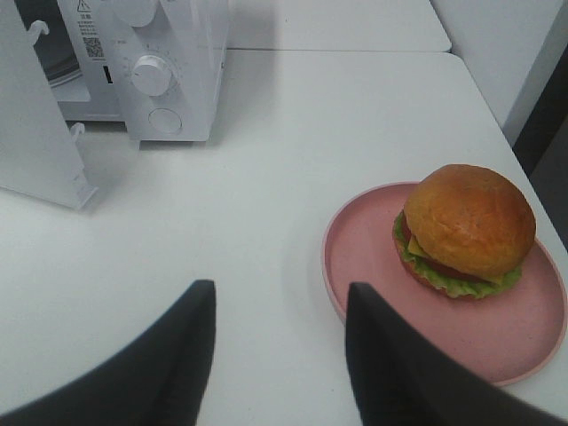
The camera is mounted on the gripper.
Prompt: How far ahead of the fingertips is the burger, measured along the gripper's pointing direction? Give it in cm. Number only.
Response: 20.8

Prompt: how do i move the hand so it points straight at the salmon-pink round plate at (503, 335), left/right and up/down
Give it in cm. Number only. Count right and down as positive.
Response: (18.5, 16.5)

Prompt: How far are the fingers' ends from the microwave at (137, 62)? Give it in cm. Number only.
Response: 38.3

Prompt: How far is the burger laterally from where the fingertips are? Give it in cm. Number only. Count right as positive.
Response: 14.3

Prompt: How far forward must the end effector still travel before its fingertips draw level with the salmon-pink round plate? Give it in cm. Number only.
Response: 19.9

